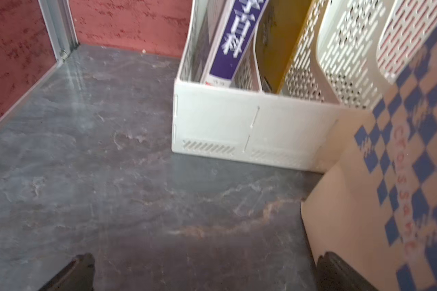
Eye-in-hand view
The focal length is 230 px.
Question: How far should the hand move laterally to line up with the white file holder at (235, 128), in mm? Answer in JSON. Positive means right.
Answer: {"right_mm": 31}

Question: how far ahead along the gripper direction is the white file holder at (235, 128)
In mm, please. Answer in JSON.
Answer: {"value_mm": 157}

